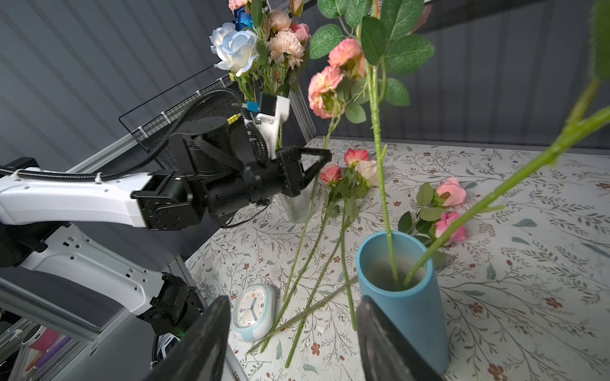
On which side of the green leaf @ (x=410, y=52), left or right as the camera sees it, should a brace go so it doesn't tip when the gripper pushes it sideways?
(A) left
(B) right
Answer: (B)
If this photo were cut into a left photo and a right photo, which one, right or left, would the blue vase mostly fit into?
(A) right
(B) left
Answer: (A)
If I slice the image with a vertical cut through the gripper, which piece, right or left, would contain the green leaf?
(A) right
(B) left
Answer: (A)
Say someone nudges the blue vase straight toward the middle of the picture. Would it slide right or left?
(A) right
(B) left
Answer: (B)
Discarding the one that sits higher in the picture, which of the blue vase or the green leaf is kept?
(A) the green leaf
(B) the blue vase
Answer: (B)
